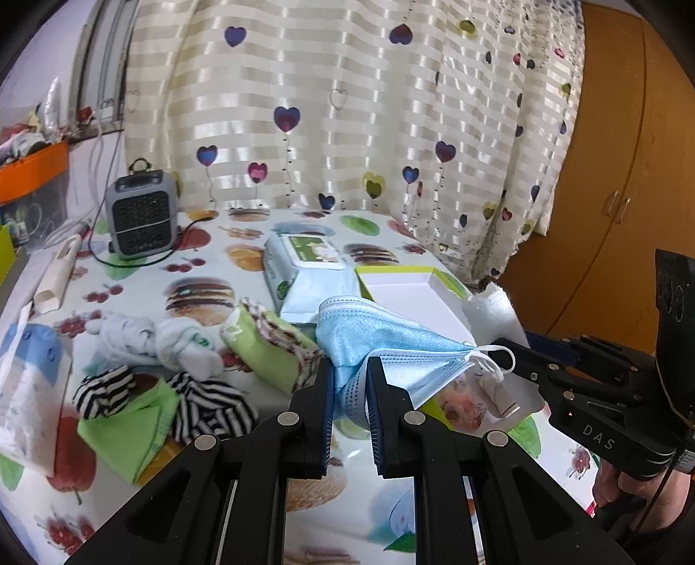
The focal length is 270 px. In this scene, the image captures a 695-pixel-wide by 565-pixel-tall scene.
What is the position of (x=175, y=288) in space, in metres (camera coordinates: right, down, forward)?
(-0.232, 0.005, 0.313)

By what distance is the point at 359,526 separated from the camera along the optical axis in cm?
14.4

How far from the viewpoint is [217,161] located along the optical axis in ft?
1.607

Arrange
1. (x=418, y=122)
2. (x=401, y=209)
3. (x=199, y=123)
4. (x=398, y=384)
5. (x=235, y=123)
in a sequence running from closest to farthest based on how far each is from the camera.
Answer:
(x=398, y=384) → (x=199, y=123) → (x=235, y=123) → (x=418, y=122) → (x=401, y=209)

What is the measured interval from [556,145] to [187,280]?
111.4 centimetres

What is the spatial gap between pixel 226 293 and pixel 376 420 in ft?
0.998

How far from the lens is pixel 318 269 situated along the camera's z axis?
298 mm

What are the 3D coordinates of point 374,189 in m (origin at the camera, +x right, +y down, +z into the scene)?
(0.072, -0.254, 0.710)

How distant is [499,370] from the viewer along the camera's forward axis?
14.1cm

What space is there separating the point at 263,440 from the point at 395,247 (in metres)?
0.507

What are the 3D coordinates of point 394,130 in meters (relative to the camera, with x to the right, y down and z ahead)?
(0.116, -0.378, 0.593)

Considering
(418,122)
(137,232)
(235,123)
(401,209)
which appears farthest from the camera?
(401,209)

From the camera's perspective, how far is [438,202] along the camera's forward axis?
80.5 cm

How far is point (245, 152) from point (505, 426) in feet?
2.144

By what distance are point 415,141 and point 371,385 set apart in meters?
0.664

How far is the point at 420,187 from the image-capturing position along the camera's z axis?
74.7 centimetres

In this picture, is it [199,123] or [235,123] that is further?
[235,123]

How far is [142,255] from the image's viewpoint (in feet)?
1.127

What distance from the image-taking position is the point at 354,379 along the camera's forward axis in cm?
11.0

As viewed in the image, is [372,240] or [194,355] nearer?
[194,355]

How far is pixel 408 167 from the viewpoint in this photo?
63.2 centimetres

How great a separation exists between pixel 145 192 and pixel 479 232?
99.8 centimetres

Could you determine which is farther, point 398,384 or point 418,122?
point 418,122
